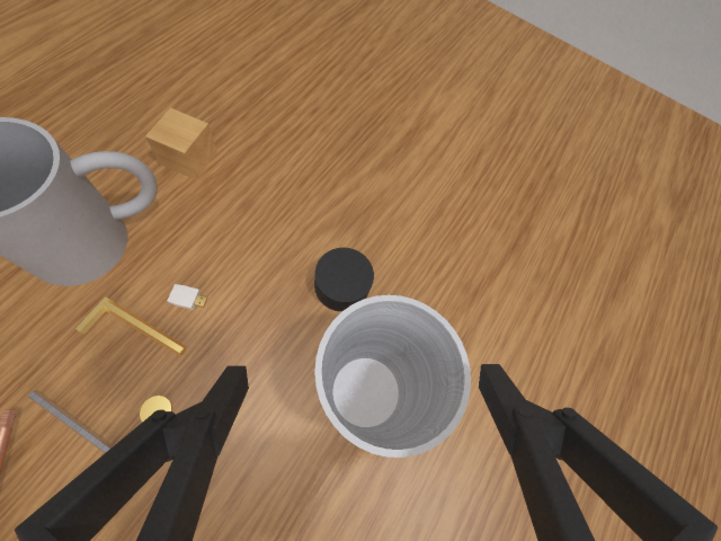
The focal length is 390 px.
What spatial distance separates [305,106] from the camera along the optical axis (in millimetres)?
364

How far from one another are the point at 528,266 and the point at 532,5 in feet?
7.233

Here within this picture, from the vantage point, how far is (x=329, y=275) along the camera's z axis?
0.274 metres

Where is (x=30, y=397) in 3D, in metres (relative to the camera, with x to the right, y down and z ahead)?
(-0.202, 0.078, 0.237)

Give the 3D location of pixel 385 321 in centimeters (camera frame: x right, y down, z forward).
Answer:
(1.4, 2.9, 21.5)

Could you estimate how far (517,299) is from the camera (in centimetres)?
31.2

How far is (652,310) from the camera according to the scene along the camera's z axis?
1.063ft

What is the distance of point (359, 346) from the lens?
0.247 metres

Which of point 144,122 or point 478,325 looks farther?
point 144,122

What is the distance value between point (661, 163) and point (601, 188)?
86mm

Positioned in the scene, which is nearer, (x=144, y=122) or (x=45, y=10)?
(x=144, y=122)

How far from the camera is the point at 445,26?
437 mm

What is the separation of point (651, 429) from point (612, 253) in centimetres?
14.5

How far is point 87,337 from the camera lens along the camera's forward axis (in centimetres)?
25.9

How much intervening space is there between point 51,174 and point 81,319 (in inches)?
4.14

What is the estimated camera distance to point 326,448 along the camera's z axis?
9.88 inches

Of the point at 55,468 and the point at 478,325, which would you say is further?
the point at 478,325

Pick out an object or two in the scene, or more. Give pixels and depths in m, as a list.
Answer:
- block [181,143]: 0.290 m
- coin [153,406]: 0.246 m
- hex key [132,322]: 0.260 m
- cap [343,278]: 0.274 m
- plug [186,296]: 0.272 m
- mug [64,207]: 0.218 m
